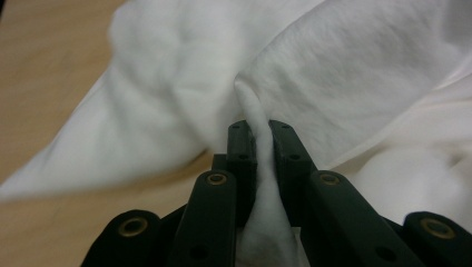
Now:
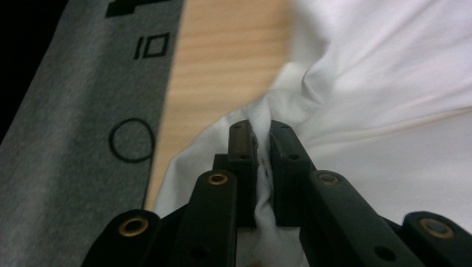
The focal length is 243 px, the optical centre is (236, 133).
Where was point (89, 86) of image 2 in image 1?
out of view
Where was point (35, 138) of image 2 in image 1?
out of view
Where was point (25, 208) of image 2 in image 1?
out of view
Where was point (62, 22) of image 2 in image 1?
out of view
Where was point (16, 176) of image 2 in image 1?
out of view
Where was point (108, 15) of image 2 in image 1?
out of view
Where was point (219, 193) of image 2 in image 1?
on the gripper
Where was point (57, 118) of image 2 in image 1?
out of view
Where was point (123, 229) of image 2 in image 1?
on the gripper
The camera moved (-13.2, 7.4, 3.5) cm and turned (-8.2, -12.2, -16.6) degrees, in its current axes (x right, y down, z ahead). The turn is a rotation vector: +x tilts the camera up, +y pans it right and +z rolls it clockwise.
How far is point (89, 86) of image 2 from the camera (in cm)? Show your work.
In image 1: out of view, so can't triangulate
Depth ≈ 101.4 cm
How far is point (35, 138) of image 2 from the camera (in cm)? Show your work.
In image 1: out of view, so can't triangulate
Depth ≈ 96.7 cm
